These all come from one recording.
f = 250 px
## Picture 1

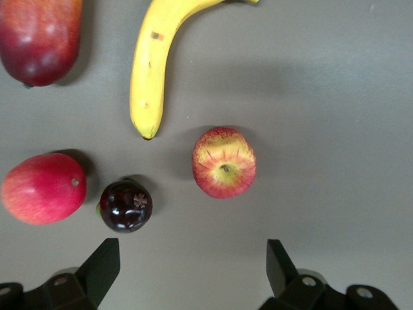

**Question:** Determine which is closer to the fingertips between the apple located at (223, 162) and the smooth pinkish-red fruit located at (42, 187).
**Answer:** the apple

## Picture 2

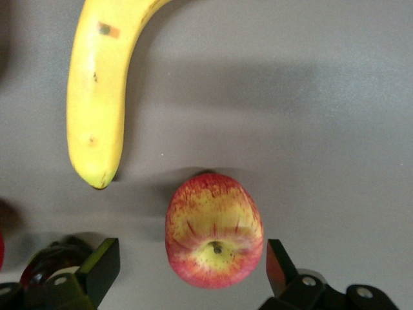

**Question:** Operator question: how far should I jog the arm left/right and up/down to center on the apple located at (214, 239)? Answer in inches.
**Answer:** right 0.6 inches, up 0.5 inches

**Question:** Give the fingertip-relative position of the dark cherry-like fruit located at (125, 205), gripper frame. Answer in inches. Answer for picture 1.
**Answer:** left 3.2 inches, up 0.0 inches, forward 4.3 inches

